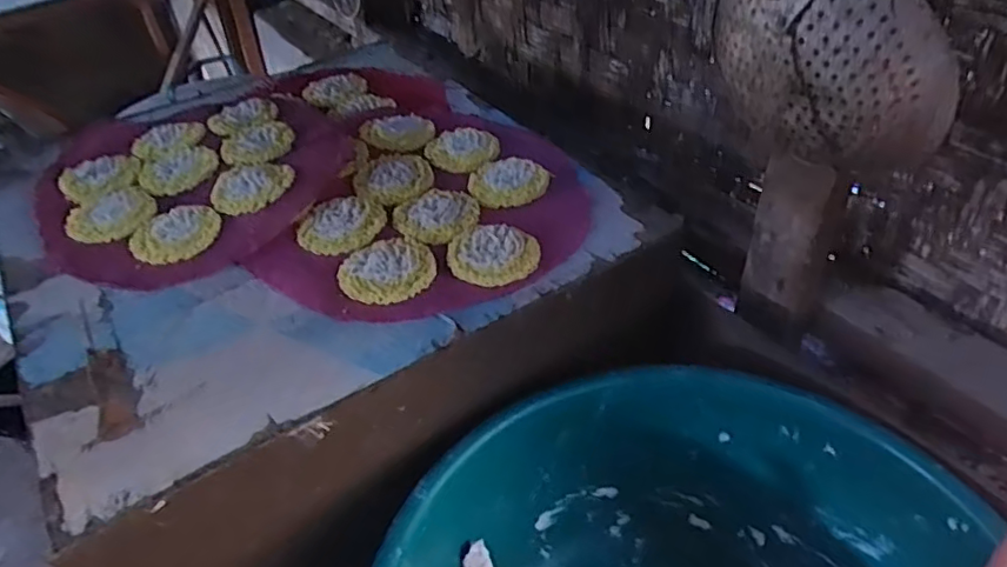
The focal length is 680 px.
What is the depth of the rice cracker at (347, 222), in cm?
63.5
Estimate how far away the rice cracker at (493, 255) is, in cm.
58.8
